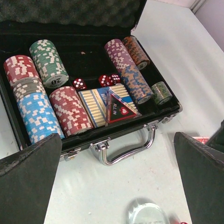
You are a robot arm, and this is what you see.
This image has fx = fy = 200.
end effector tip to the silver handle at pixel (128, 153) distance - 183 millimeters.
